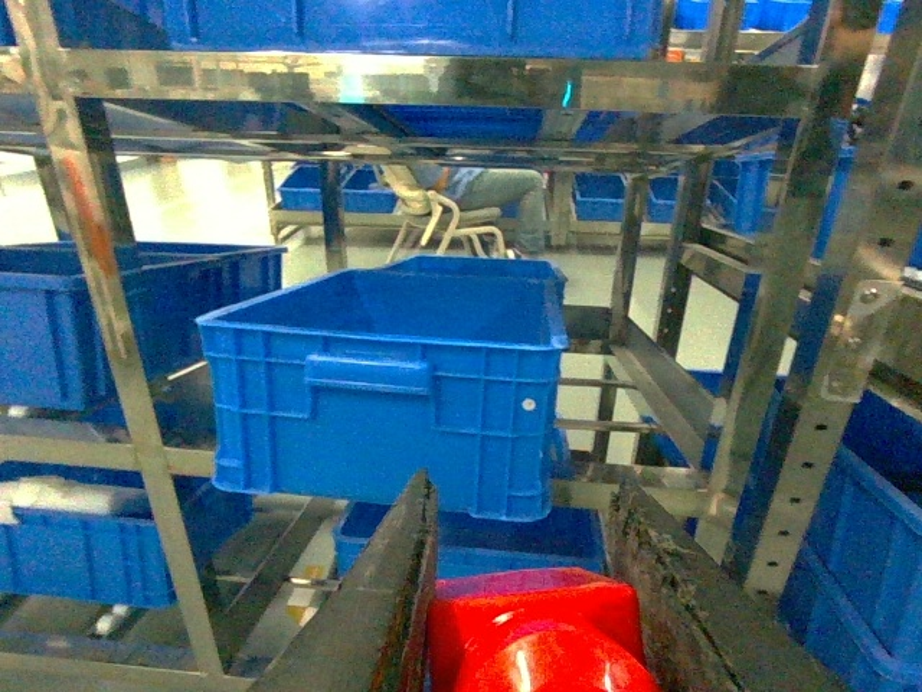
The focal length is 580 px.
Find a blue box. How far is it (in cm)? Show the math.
Location: (360, 378)
Edges: (213, 374), (555, 402)
Span in pixels = sqrt((555 - 213)^2 + (402 - 374)^2) = 343 px
Physical span ≈ 30.8 cm
Distance = focal length * physical span / span in pixels = 580 * 30.8 / 343 = 52.1 cm
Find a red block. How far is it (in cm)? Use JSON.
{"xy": [549, 630], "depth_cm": 7.1}
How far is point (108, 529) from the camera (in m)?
0.920
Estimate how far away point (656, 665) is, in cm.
7.8
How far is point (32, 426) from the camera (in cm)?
70.9
